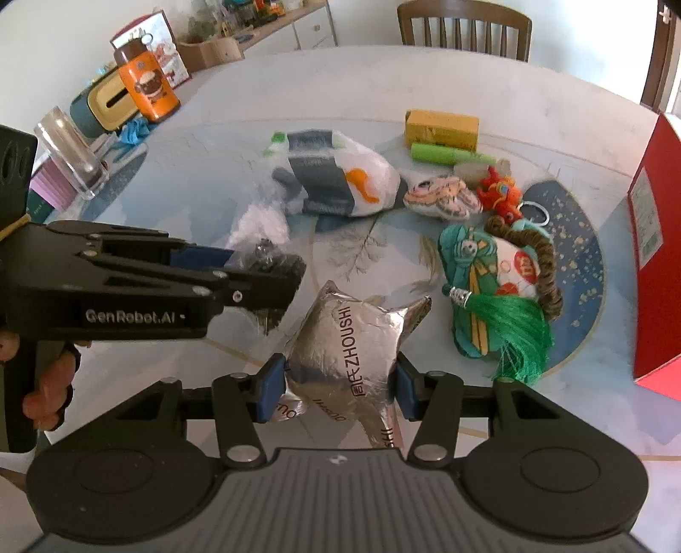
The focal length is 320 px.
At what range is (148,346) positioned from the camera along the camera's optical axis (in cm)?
23.3

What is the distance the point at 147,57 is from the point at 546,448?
693 mm

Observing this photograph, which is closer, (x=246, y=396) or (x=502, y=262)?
(x=246, y=396)

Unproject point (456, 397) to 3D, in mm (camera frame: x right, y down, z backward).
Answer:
(33, 31, -79)

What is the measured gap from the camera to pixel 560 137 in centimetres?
27.0

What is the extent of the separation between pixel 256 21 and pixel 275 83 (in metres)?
0.607

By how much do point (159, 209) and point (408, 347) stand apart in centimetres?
31.8

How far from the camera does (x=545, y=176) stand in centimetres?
24.3

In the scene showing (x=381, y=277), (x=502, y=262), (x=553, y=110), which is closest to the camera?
(x=502, y=262)

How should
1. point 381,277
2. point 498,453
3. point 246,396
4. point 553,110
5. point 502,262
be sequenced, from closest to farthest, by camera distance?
point 498,453 → point 246,396 → point 502,262 → point 381,277 → point 553,110

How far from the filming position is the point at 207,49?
604 millimetres

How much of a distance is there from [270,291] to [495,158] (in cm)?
22.4

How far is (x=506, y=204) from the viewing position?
21.7 centimetres

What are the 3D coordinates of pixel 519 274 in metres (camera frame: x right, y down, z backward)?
(0.103, -0.005, -0.159)

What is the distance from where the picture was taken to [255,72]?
0.520 m

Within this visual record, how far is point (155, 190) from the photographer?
14.01 inches

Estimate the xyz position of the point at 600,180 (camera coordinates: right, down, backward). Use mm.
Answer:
(269, -105, -229)

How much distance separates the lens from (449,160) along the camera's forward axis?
0.854 feet

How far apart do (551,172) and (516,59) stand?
888mm

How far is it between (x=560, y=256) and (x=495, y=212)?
0.207 feet

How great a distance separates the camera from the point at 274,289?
165 millimetres

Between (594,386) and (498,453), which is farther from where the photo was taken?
(594,386)

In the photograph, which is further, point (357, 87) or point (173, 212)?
point (357, 87)
